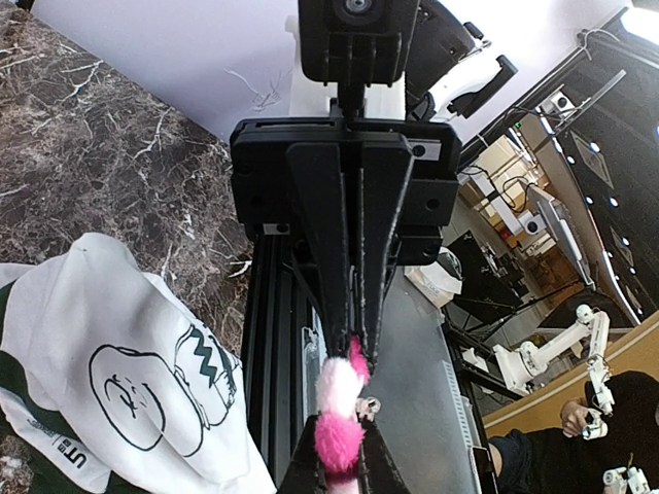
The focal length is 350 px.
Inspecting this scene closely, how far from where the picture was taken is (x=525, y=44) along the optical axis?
57.8 cm

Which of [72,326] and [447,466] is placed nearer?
[72,326]

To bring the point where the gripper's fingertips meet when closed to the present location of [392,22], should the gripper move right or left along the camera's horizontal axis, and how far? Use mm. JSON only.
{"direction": "right", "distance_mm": 19}

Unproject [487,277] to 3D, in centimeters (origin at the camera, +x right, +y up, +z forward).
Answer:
(169.9, -34.5, 341.7)

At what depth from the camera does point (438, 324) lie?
83.9 cm

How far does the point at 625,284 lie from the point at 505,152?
3.181 meters

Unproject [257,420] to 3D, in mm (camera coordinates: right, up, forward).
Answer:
(-72, -189, 344)

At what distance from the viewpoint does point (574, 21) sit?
1.726 feet

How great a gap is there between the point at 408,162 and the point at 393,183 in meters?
0.012

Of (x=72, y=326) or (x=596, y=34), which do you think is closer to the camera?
(x=72, y=326)

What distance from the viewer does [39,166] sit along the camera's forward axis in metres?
0.314

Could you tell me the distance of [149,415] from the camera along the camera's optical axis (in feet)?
0.590

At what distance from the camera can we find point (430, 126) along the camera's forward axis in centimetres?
14.7

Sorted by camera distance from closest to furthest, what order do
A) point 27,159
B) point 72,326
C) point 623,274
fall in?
point 72,326, point 27,159, point 623,274

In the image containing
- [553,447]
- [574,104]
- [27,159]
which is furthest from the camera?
[553,447]

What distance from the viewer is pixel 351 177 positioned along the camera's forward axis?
0.136m

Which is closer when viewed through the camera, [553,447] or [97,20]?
[97,20]

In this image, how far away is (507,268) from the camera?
3.720m

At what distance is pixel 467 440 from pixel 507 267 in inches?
142.54

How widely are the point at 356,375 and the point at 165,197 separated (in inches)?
17.31

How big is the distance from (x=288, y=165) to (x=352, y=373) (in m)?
0.074

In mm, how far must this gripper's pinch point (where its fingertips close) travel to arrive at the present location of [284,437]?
309

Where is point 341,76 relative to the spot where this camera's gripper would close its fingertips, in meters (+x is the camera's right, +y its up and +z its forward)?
(0.003, 0.111, 0.019)

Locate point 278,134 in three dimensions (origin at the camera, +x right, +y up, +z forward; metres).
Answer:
(-0.018, 0.044, 0.135)

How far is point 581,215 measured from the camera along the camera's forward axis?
4.721 m

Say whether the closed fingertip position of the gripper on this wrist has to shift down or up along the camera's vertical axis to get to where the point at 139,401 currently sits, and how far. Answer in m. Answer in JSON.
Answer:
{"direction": "down", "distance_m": 0.041}

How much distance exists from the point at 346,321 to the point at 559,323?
10.383ft
